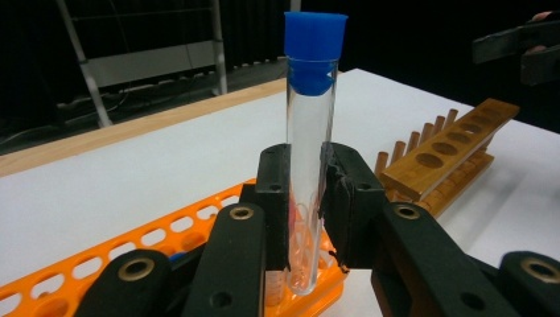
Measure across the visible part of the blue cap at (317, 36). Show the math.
Actual span ~ 1.3 cm
Endpoints: (286, 35), (343, 37)
Apparent span = sqrt((343 - 286)**2 + (37 - 35)**2) = 57 px
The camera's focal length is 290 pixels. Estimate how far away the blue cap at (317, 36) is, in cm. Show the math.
Depth = focal length * actual span / apparent span = 290 * 1.3 / 57 = 6.6 cm
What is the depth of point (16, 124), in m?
1.512
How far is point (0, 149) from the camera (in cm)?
144.7
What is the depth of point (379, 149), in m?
0.412
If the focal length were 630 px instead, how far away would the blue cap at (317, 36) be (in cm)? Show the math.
Depth = focal length * actual span / apparent span = 630 * 1.3 / 57 = 14.4 cm
